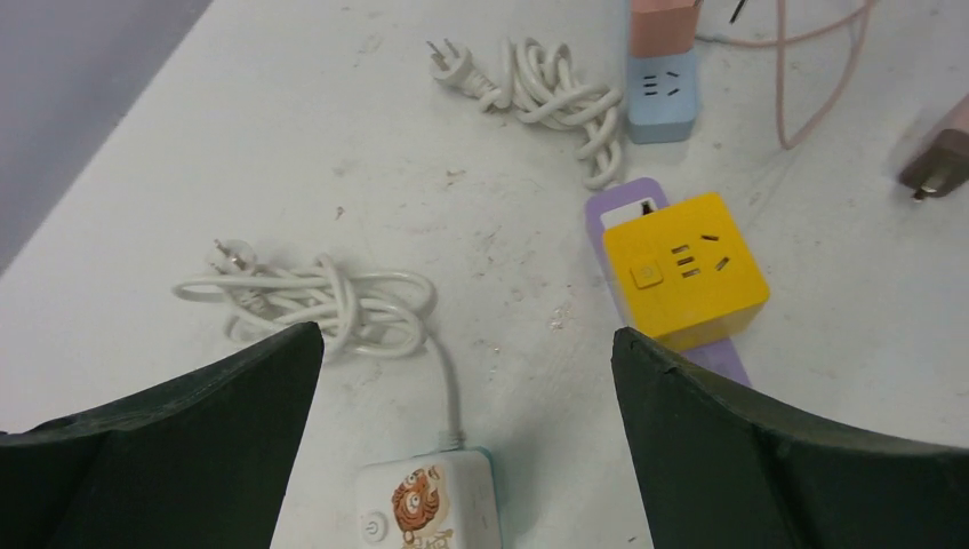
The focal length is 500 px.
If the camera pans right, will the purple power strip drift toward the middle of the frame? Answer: yes
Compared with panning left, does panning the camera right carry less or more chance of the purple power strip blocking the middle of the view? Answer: more
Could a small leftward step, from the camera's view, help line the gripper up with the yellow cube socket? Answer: no
